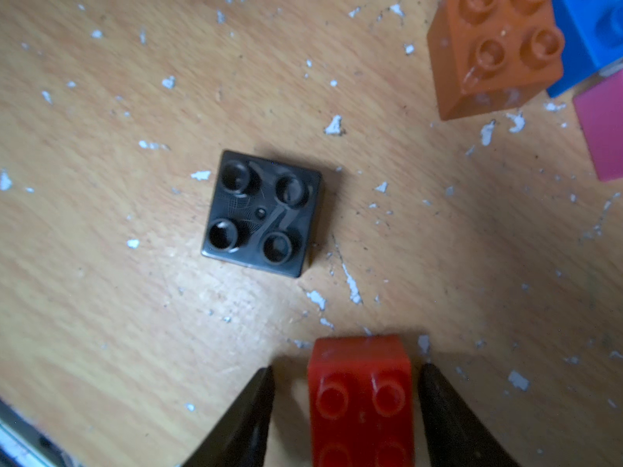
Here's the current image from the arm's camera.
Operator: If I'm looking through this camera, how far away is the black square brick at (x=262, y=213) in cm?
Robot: Depth: 7.9 cm.
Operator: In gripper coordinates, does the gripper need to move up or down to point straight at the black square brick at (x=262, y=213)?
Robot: Go up.
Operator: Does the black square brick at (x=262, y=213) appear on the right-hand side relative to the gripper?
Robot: no
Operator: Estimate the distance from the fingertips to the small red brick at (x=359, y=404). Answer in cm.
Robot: 1.8 cm.
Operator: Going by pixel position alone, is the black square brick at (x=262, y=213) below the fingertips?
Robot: No.
